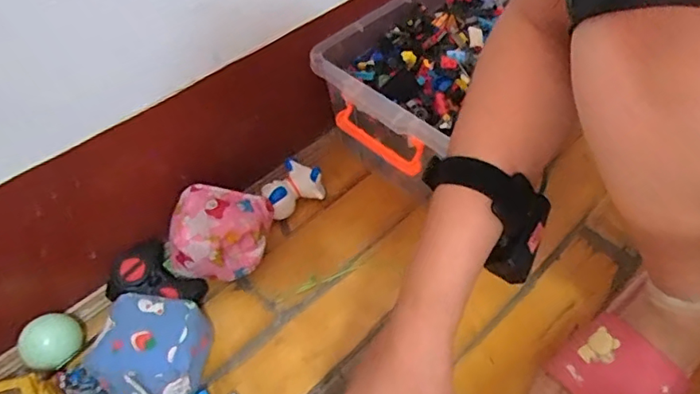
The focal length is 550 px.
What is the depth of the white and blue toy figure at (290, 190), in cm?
62.7
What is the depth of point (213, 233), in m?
0.528
